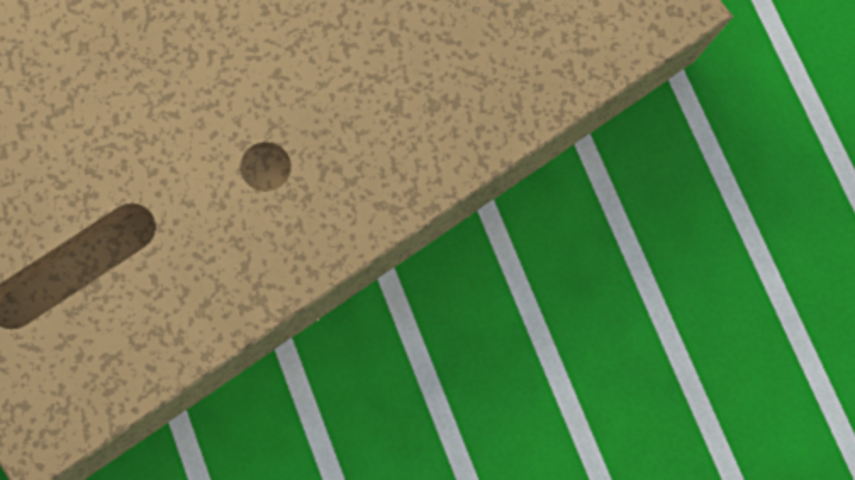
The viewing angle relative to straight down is 13 deg.
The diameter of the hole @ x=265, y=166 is 1cm.
